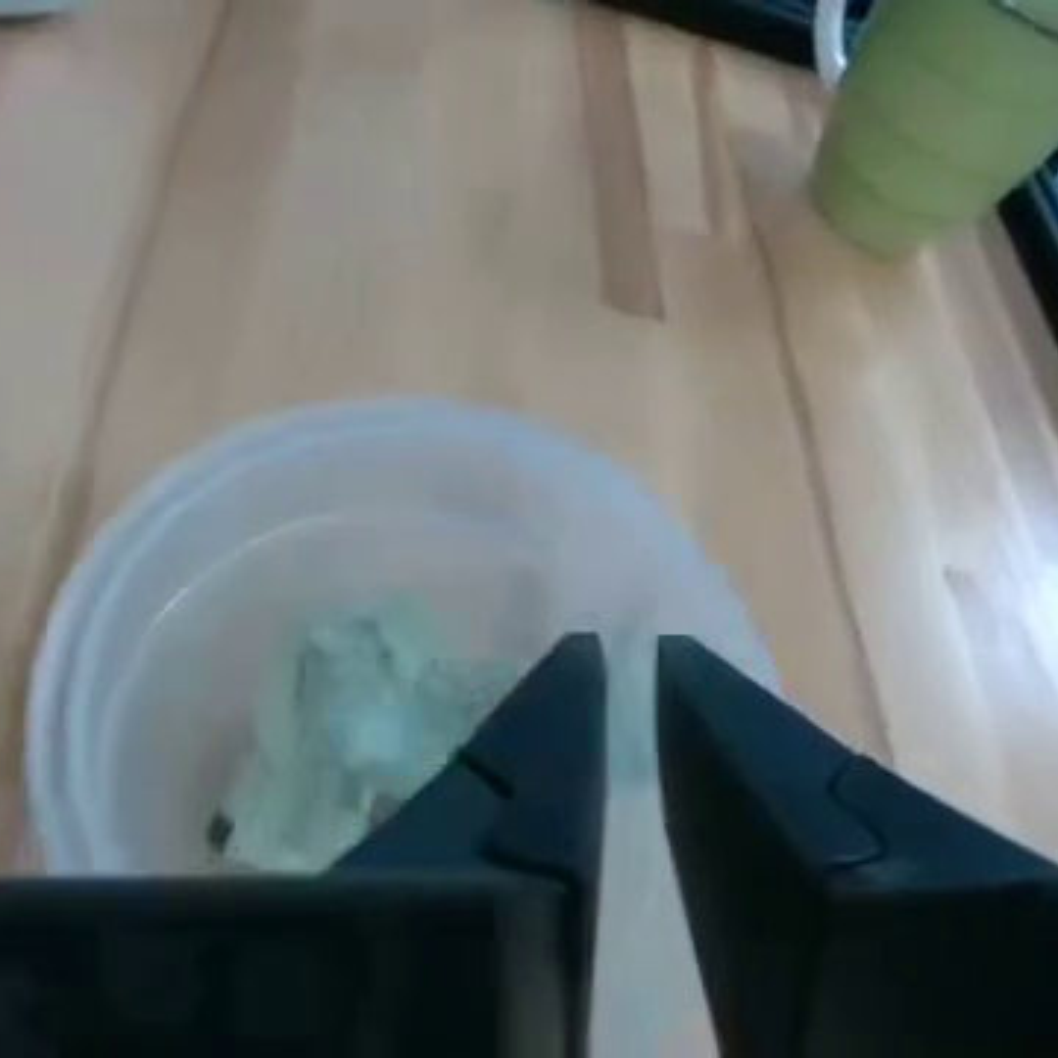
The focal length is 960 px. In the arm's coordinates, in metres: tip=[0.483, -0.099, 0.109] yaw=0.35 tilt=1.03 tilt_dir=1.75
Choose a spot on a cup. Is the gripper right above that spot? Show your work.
Cup: at (971, 83)
Spot straight below the gripper: (455, 936)
Error right in the picture ≈ 0.141 m
Error up in the picture ≈ 0.265 m
Picture right, in the arm's axes = (cos(yaw), sin(yaw)) = (cos(0.35), sin(0.35)) = (0.939, 0.343)
Picture up, in the arm's axes = (-sin(yaw), cos(yaw)) = (-0.343, 0.939)
Move = error right × picture right + error up × picture up = 0.141 × (0.939, 0.343) + 0.265 × (-0.343, 0.939) = (0.042, 0.297) m
Goal = tip + move = (0.483, -0.099) + (0.042, 0.297) = (0.525, 0.198) m
Distance to move = √(0.042² + 0.297²) = 0.300 m
Lined up (within 0.02 m)? 0.300 ≥ 0.02, so no
